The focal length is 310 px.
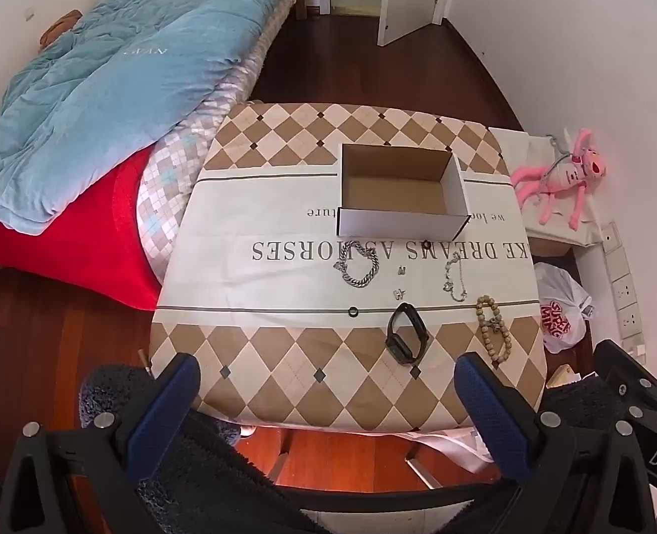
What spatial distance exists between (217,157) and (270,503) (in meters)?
0.54

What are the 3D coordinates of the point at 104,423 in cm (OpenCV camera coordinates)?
(-6.3, 4.4, 6.0)

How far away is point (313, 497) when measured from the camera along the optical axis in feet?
1.06

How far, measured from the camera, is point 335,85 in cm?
128.1

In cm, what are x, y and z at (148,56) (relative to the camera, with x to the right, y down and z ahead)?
(-33.9, -39.8, 40.2)

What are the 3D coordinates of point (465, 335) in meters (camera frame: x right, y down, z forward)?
(0.185, 0.093, 0.380)

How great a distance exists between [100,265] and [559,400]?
34.26 inches

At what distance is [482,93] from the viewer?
1314 mm

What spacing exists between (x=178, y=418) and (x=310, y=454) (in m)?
0.74

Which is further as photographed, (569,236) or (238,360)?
(569,236)

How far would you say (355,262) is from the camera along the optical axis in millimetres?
423

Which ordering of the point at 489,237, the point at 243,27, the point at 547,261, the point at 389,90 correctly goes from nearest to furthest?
the point at 489,237 → the point at 243,27 → the point at 547,261 → the point at 389,90

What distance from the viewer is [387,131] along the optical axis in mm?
532

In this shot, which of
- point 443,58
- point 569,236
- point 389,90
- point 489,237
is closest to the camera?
point 489,237

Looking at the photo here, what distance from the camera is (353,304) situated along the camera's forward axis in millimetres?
398

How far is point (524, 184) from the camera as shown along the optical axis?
791 mm

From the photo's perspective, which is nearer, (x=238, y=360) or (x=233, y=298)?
(x=238, y=360)

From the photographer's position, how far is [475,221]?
45.3cm

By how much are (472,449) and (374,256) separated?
0.36 meters

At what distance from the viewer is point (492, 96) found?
129.2cm

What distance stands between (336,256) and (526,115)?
1.25 meters

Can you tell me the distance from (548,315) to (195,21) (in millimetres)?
1146

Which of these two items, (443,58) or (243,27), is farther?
(443,58)
